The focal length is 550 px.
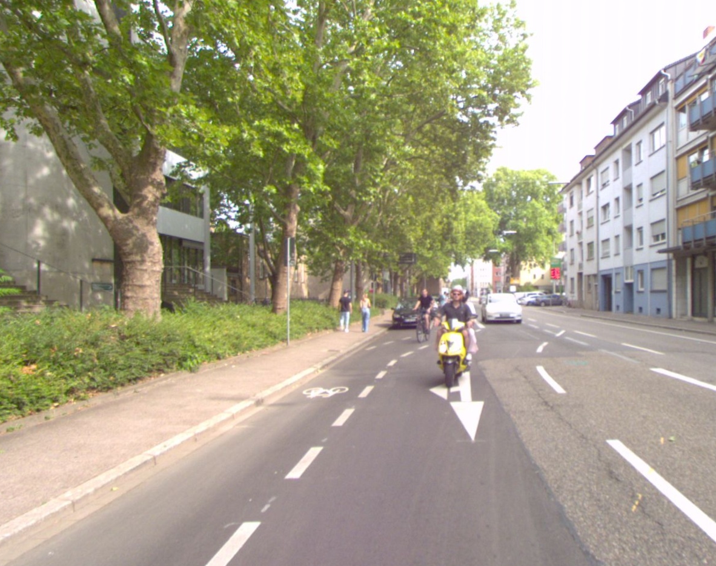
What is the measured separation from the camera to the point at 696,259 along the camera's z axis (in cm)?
2562

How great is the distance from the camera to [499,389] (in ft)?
30.4

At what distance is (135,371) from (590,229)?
1745 inches

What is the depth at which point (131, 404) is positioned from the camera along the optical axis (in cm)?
891

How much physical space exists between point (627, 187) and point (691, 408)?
3409 centimetres

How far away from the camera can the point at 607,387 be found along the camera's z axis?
896cm

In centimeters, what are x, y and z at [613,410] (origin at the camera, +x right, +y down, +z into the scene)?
(360, 178, 719)

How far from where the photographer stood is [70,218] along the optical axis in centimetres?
2067

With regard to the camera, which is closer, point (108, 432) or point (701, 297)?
point (108, 432)

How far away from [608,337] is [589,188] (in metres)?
32.2

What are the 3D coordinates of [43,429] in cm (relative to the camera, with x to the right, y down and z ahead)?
(-364, 176, 723)

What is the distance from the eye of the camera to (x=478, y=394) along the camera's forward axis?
9.04m

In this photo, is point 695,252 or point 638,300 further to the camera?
point 638,300

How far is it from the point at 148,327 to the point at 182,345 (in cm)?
79

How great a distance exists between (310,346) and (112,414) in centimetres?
986

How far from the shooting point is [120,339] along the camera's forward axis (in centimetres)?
950

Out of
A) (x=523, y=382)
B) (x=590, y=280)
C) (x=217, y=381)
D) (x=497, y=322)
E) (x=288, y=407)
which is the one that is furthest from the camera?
(x=590, y=280)

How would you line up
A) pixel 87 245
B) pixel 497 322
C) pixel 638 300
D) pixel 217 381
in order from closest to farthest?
pixel 217 381 → pixel 87 245 → pixel 497 322 → pixel 638 300

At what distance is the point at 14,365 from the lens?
7.65 metres

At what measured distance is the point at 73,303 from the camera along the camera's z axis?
20727 millimetres

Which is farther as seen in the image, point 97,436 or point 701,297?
point 701,297

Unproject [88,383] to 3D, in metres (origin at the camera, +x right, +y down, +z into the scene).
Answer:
(-3.64, 1.41, 8.36)

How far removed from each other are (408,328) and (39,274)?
15375 millimetres
